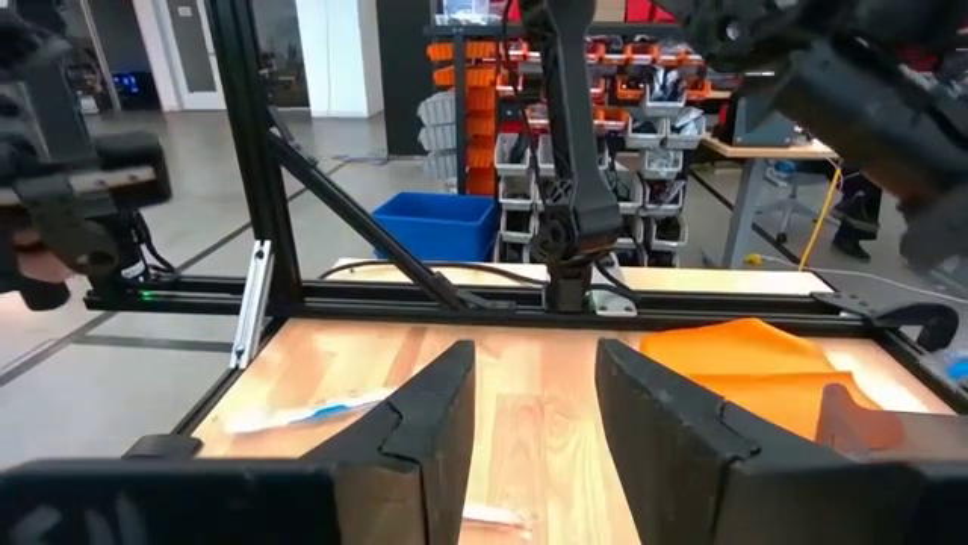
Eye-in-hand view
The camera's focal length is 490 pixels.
1. the 3d offset from hand to the toothbrush seen at (257, 421) in hand frame
Use centimetres.
22.7 centimetres left / 23.5 centimetres down / 28.5 centimetres forward
